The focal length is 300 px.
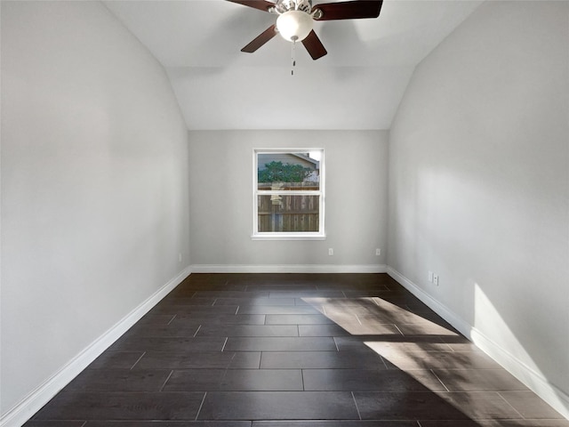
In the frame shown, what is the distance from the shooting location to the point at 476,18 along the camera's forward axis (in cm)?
238

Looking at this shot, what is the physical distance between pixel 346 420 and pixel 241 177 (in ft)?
11.7

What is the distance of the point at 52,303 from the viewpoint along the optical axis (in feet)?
5.93

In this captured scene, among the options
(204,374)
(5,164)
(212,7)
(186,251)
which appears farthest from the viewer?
(186,251)

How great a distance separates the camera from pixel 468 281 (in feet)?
8.26

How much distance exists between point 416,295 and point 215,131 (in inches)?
140

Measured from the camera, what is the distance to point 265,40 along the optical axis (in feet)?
7.85

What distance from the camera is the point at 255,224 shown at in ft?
15.5

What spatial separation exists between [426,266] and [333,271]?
1.59m

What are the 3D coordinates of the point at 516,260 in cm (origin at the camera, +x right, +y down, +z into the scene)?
(155, 31, 199)

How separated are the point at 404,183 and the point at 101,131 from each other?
11.0 ft

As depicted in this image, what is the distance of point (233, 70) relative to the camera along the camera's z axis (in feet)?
11.6

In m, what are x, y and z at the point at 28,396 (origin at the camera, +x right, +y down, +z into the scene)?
(-1.40, 0.99, 1.62)

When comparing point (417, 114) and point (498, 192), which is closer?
point (498, 192)

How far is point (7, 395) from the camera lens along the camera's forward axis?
4.94 ft

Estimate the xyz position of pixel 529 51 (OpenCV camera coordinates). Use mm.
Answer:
(1546, -1024, 1881)

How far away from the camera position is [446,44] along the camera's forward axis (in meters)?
2.80

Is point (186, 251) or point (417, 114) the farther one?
point (186, 251)

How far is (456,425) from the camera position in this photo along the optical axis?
61.1 inches

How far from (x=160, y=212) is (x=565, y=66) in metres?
3.55

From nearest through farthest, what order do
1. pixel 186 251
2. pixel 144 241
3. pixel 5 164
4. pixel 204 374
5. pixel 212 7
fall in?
pixel 5 164 → pixel 204 374 → pixel 212 7 → pixel 144 241 → pixel 186 251

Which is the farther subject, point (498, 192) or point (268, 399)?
point (498, 192)

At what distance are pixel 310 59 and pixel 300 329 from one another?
2.82 metres
